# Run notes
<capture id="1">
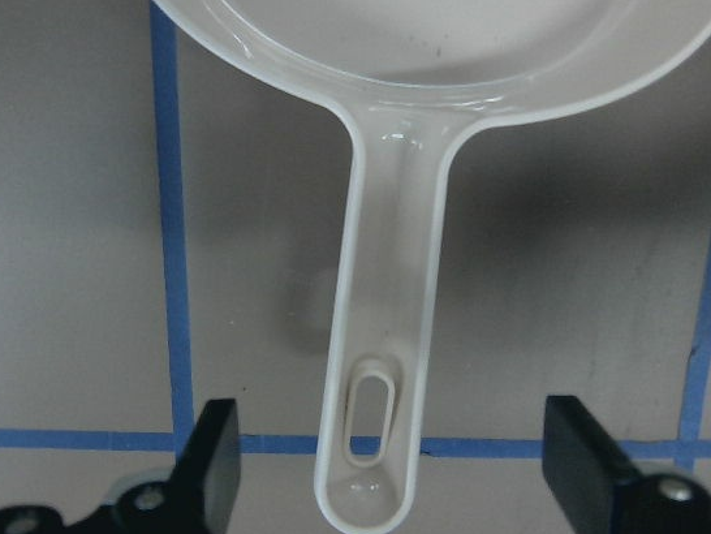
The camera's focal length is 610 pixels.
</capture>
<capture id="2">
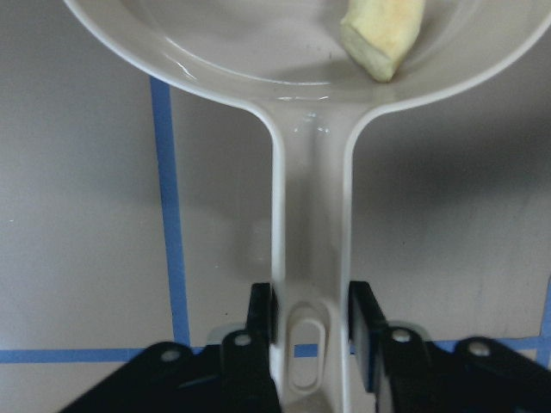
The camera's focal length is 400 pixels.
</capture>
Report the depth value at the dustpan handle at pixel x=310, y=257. Along the camera's viewing axis, the dustpan handle at pixel x=310, y=257 is 169 mm out.
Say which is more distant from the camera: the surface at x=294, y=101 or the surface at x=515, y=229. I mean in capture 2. Comparing the surface at x=515, y=229 and the surface at x=294, y=101, the more distant object is the surface at x=515, y=229.
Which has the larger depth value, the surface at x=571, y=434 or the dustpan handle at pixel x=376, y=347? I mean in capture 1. Measured from the camera, the farther of the surface at x=571, y=434 and the dustpan handle at pixel x=376, y=347 is the dustpan handle at pixel x=376, y=347.
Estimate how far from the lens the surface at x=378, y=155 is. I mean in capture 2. The surface at x=378, y=155 sits 224 mm from the camera.
